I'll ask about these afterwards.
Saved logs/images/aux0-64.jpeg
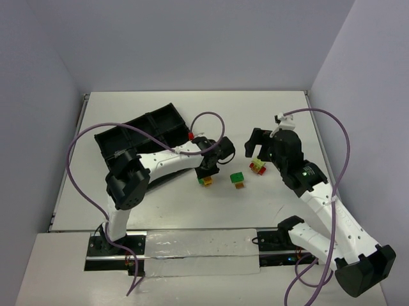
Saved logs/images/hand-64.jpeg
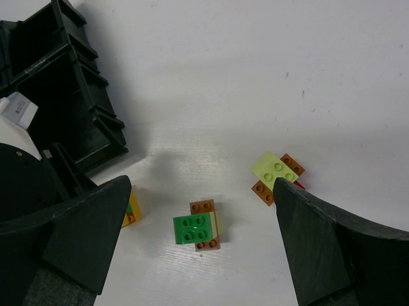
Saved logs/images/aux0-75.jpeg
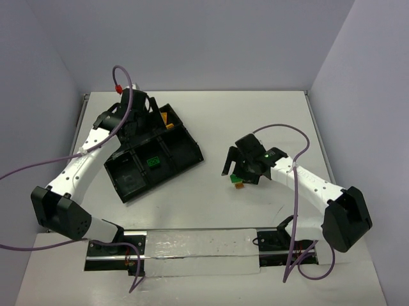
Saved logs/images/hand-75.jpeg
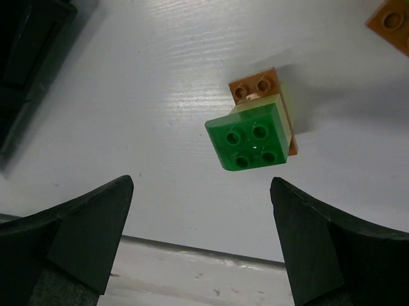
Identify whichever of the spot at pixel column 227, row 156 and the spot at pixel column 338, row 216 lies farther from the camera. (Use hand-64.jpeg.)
The spot at pixel column 227, row 156

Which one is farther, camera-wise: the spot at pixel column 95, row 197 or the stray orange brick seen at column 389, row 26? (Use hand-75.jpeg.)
The stray orange brick seen at column 389, row 26

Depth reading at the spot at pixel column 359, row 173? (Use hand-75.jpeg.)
~0.199m

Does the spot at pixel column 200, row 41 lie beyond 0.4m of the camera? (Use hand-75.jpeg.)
No

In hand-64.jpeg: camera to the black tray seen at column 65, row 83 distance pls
~0.433m

